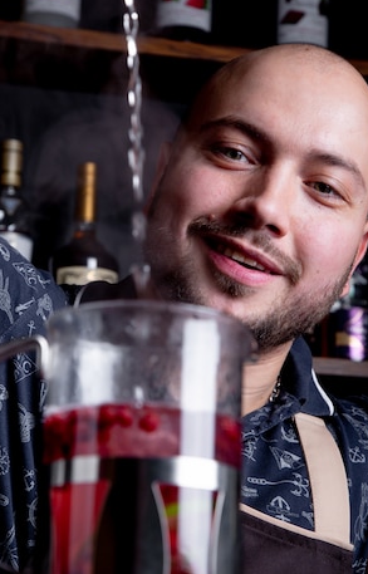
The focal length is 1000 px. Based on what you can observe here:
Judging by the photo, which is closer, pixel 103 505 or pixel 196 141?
pixel 103 505

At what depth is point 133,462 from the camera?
0.58 m

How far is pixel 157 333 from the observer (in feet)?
1.97

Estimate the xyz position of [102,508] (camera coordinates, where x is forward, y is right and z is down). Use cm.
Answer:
(58, -5, 13)

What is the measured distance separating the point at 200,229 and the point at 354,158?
273 millimetres

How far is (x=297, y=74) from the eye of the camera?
61.8 inches

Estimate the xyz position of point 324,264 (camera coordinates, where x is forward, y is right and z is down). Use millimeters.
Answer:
(1493, 209, -34)

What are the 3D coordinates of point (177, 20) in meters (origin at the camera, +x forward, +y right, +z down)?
(1.93, -0.01, -0.51)

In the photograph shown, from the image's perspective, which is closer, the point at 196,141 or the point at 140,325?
the point at 140,325

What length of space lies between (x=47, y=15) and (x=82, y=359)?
141 centimetres

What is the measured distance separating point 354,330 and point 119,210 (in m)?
0.55

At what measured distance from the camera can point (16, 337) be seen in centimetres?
130

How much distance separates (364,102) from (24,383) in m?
0.72

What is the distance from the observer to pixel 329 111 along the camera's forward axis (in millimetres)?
1535

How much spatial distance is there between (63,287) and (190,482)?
3.65 ft

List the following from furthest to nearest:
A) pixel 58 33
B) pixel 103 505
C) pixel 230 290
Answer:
pixel 58 33 > pixel 230 290 > pixel 103 505

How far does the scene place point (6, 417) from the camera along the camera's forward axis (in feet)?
4.22

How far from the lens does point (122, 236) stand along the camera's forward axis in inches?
82.3

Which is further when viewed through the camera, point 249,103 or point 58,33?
point 58,33

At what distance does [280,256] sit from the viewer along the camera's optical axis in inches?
56.1

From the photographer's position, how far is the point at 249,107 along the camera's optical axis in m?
1.54

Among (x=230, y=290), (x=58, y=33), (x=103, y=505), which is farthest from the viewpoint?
(x=58, y=33)

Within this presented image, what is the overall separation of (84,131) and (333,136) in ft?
2.50
